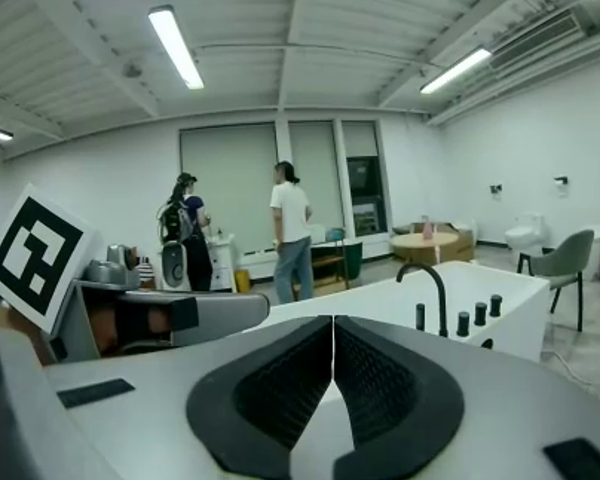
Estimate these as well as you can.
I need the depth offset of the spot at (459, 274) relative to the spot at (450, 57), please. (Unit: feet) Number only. -1.8
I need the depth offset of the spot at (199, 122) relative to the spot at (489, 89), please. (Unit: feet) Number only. 3.6
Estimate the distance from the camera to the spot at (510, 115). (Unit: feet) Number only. 6.9
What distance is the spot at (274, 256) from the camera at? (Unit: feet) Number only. 11.3
